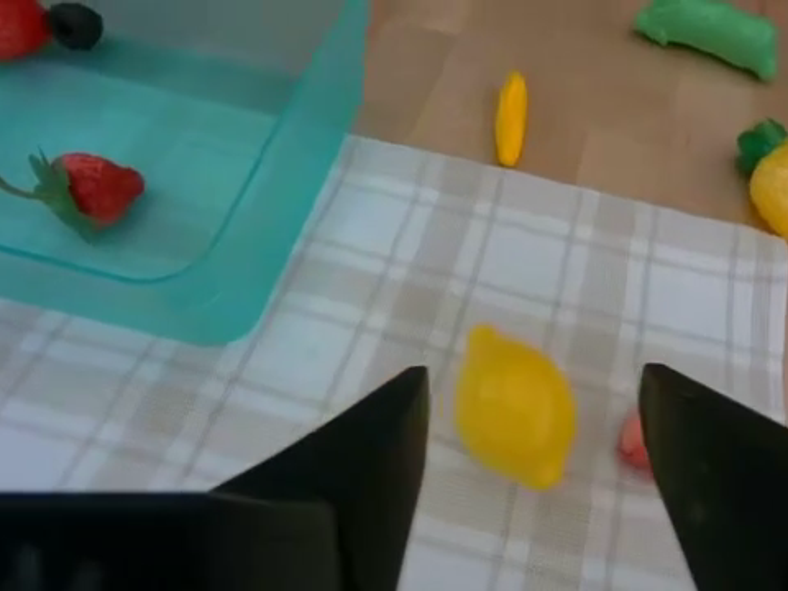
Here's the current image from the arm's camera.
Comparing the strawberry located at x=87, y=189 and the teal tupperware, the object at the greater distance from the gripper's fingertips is the teal tupperware.
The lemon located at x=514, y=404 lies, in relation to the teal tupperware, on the right side of it in the image.
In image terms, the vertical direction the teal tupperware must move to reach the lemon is down.
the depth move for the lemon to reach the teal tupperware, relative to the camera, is farther
